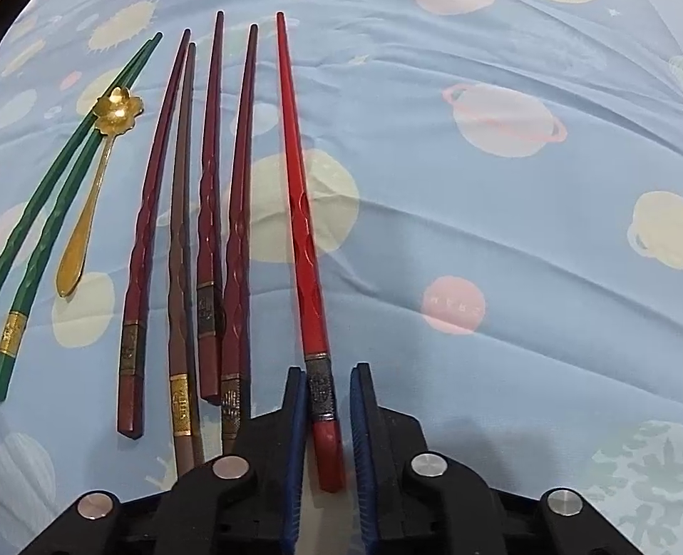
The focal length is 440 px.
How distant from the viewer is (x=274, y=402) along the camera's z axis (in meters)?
0.128

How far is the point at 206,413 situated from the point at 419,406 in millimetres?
65

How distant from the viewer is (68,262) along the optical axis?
166mm

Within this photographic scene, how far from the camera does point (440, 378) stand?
124 mm

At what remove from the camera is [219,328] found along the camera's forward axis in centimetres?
13.9

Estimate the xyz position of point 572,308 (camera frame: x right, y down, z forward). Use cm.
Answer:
(7.3, 1.0, 12.6)

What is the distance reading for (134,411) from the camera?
0.128 meters

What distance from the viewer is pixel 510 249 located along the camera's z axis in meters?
0.139

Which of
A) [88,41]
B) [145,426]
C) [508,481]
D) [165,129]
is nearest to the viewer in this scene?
[508,481]

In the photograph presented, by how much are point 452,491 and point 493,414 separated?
5.8 cm

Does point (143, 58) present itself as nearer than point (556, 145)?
No

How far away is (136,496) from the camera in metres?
0.119

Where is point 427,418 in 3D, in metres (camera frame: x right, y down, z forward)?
(0.024, 0.040, 0.119)

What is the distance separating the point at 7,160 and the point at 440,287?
0.272 metres

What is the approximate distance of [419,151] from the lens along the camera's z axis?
6.41 inches

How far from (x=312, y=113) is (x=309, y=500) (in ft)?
0.490

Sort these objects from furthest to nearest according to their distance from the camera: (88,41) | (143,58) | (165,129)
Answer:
(88,41), (143,58), (165,129)

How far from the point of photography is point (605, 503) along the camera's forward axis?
98 millimetres

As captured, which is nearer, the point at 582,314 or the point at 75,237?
the point at 582,314

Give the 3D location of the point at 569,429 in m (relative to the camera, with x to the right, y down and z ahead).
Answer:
(0.066, 0.044, 0.110)

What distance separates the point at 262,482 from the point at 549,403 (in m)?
0.087

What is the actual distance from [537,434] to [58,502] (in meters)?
0.162

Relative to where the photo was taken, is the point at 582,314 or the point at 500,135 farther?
the point at 500,135
